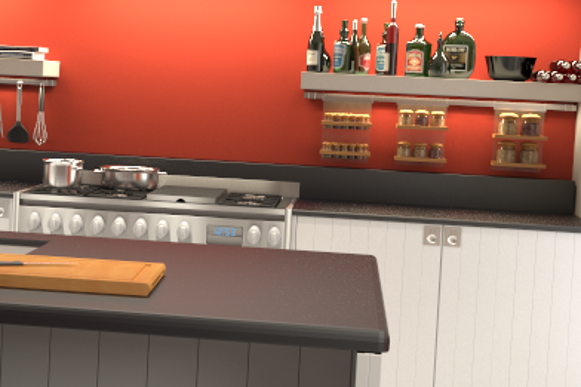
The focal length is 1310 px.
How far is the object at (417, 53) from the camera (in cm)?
653.2
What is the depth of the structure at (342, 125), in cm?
668.9
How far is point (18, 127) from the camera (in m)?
6.987
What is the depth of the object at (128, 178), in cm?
663.8
